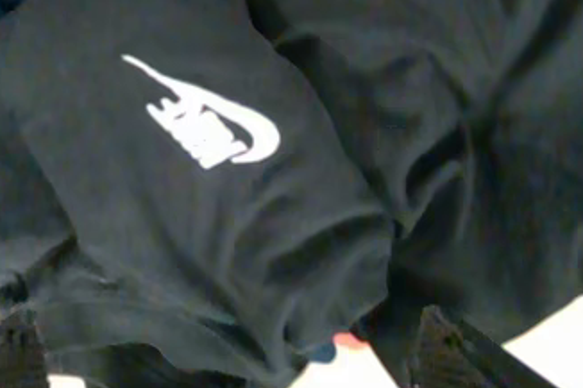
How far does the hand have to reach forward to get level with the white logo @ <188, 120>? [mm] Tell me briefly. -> Looks like 87 mm.
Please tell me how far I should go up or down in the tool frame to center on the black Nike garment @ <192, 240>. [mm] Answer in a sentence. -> Shift 35 mm down.
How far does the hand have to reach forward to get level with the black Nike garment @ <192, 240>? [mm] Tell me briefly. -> Looks like 75 mm.
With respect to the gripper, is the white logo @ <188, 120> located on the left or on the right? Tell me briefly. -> Left.
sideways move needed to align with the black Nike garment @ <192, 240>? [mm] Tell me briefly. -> 13 mm to the left.
